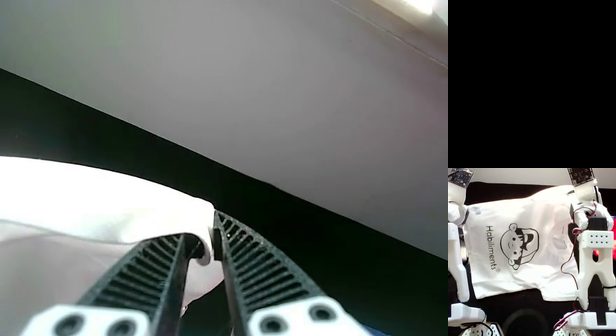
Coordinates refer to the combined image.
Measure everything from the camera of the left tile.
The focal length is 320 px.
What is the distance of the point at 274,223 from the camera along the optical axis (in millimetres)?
432

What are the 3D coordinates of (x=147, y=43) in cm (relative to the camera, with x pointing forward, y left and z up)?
(34.3, 8.2, 13.4)

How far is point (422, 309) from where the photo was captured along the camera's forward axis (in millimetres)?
436

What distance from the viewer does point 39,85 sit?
41.7 centimetres

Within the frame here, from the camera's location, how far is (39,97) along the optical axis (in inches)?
16.00

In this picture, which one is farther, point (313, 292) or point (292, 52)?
point (292, 52)

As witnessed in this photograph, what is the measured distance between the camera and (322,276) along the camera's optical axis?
413mm

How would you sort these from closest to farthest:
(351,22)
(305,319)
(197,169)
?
(305,319) → (351,22) → (197,169)

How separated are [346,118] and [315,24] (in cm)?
11.0

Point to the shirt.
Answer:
(84, 203)

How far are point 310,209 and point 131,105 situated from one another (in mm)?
289

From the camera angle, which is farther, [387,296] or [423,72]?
[387,296]

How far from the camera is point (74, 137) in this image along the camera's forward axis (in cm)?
39.0

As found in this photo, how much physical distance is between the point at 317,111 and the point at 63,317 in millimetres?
328

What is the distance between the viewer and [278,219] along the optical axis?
0.438 meters

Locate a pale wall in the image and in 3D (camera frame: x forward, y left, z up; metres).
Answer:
(245, 92), at (0.358, -0.024, 0.085)

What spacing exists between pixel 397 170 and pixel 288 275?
34.9 cm

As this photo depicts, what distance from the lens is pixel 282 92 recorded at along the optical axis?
0.346 m

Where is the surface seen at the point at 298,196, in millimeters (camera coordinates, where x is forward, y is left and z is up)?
(466, -108, -42)
